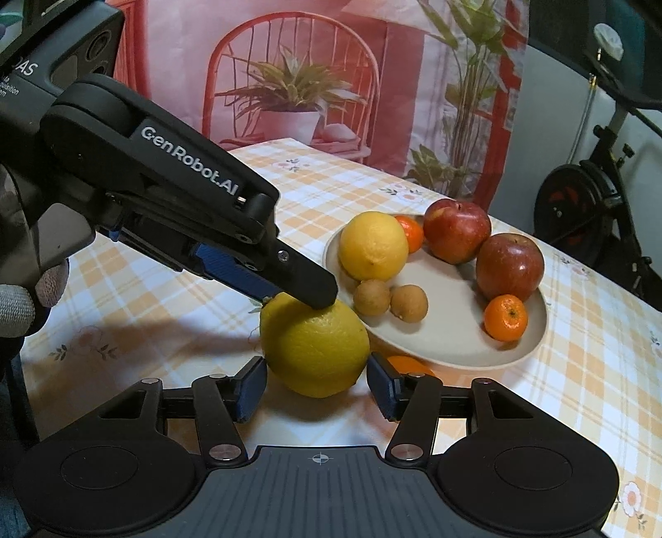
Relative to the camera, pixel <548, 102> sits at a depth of ninety-three centimetres.
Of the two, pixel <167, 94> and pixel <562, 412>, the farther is pixel <167, 94>.
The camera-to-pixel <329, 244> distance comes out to twenty-five centimetres.
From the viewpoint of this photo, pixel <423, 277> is twenty-six centimetres away.
